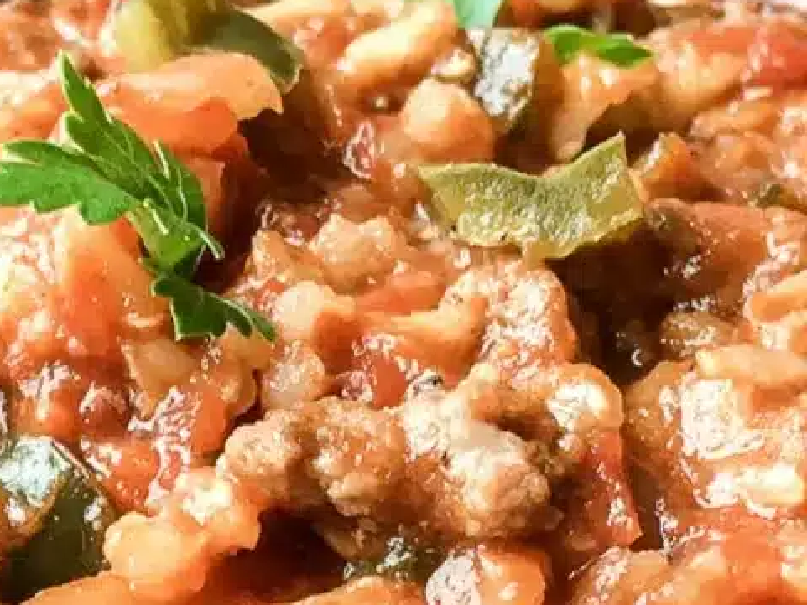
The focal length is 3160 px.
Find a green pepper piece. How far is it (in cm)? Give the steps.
Pixel: (541, 201)
Endpoints: (433, 205), (641, 200)
Size in the image = sqrt((641 - 433)**2 + (205 - 200)**2) = 208 px
Real size ~ 1.6 cm
Distance from the camera = focal length * real size / size in the image = 3160 * 1.6 / 208 = 24.3 cm
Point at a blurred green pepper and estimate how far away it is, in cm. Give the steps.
Pixel: (47, 517)
Endpoints: (41, 438), (52, 584)
Size in the image = sqrt((52 - 41)**2 + (584 - 438)**2) = 146 px
Real size ~ 1.1 cm
Distance from the camera = focal length * real size / size in the image = 3160 * 1.1 / 146 = 23.8 cm
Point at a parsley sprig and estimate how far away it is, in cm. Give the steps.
Pixel: (126, 195)
Endpoints: (17, 138), (274, 337)
Size in the image = sqrt((274 - 17)**2 + (337 - 138)**2) = 325 px
Real size ~ 2.4 cm
Distance from the camera = focal length * real size / size in the image = 3160 * 2.4 / 325 = 23.3 cm
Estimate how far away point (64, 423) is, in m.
0.235
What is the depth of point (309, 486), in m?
0.224
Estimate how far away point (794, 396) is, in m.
0.230
